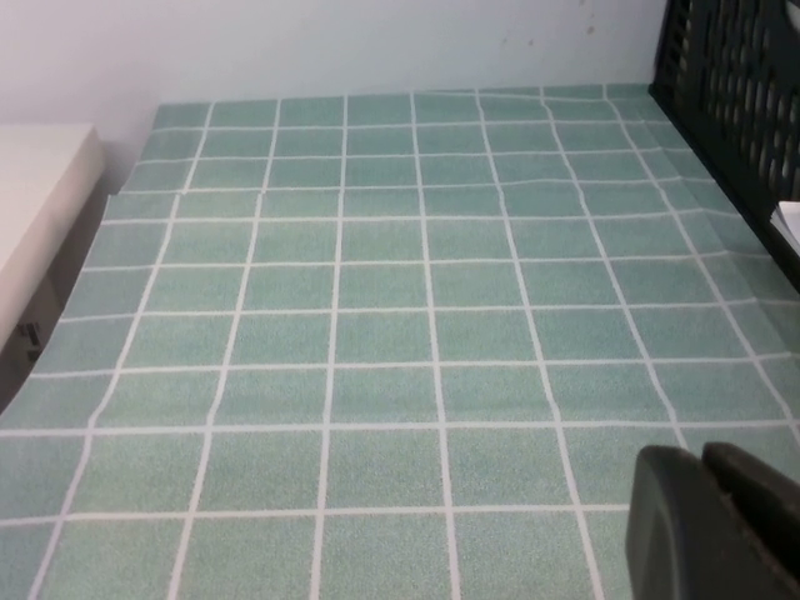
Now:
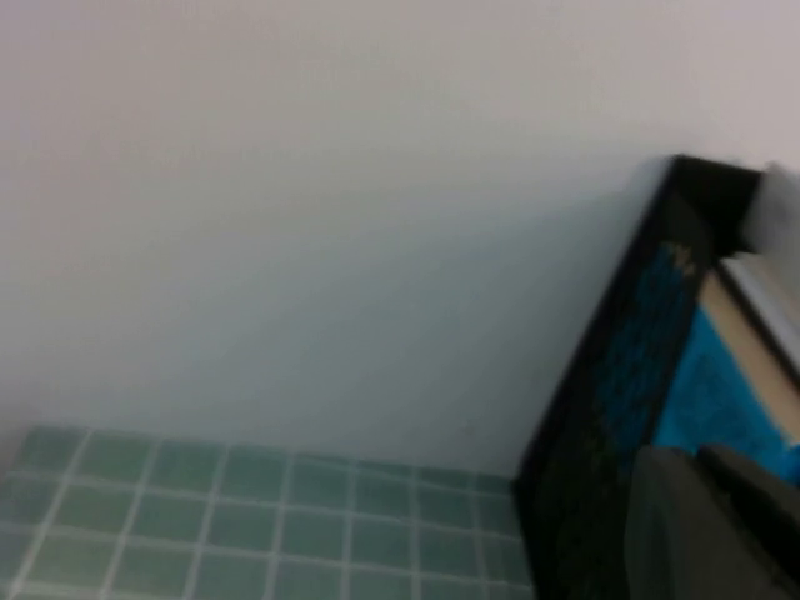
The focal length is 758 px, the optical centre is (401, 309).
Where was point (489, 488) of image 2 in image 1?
[625, 93]
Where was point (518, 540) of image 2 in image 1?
[664, 123]
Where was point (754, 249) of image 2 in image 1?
out of view
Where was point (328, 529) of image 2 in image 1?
[464, 135]
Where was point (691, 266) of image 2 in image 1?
out of view
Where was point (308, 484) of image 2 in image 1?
[436, 110]
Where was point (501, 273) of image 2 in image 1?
out of view
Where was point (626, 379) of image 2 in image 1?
out of view
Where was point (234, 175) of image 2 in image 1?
out of view
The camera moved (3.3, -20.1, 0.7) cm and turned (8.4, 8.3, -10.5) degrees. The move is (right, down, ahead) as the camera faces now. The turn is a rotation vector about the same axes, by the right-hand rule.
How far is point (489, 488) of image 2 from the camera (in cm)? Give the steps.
Match in image 1: (625, 93)
Lens distortion: small
With the camera's turn undone = (625, 93) rotated by (-8.4, -8.3, 10.5) degrees = (529, 245)
Parallax in y = 245 - 488 = -243 px
Pixels from centre = 245 - 309 = -64 px
Depth = (focal length × move down - pixels from centre × move ahead) / parallax = (758 × (-20.1) - (-64) × 0.7) / (-243) = (-15235.8 - (-44.8)) / (-243) = -15191 / (-243) = 62.5 cm
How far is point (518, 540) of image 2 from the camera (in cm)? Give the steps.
Match in image 1: (664, 123)
Lens distortion: small
With the camera's turn undone = (664, 123) rotated by (-8.4, -8.3, 10.5) degrees = (560, 280)
Parallax in y = 280 - 540 = -260 px
Pixels from centre = 280 - 309 = -29 px
Depth = (focal length × move down - pixels from centre × move ahead) / parallax = (758 × (-20.1) - (-29) × 0.7) / (-260) = (-15235.8 - (-20.3)) / (-260) = -15215.5 / (-260) = 58.5 cm
